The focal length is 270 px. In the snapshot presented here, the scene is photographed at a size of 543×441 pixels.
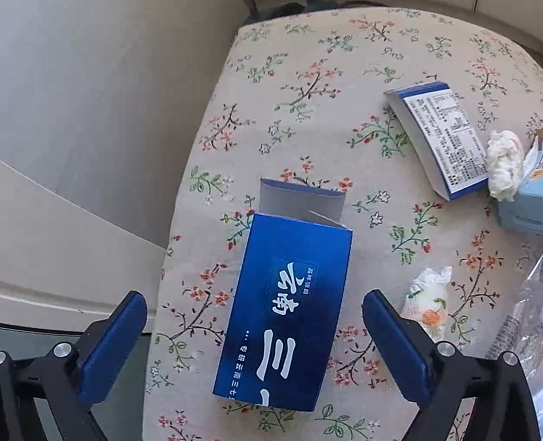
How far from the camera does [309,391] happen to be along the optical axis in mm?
118

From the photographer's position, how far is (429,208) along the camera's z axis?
0.173 meters

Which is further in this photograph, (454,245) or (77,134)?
(77,134)

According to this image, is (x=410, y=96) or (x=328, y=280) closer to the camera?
(x=328, y=280)

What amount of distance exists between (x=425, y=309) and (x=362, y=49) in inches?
9.86

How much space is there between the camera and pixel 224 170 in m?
0.217

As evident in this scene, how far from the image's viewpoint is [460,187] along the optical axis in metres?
0.156

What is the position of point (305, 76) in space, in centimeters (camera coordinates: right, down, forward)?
(3.5, -14.3, 23.6)

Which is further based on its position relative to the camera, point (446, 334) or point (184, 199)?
point (184, 199)

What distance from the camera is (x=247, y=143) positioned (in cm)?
22.2

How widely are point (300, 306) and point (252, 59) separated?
26.6 cm

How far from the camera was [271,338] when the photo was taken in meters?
0.128

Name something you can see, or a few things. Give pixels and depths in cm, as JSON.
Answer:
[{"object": "printed crumpled napkin", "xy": [431, 299], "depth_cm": 13.2}, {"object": "flattened blue-edged label card", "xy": [440, 139], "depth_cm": 16.3}, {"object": "blue carton", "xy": [291, 310], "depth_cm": 13.1}, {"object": "floral worktop", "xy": [300, 68], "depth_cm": 24.1}]

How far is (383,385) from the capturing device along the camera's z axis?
0.463 ft

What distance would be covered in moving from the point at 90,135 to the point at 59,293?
218mm

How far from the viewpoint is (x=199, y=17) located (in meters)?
0.434

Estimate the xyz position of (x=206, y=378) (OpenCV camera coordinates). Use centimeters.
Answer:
(-4.6, 11.5, 16.5)

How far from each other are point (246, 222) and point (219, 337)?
0.283ft
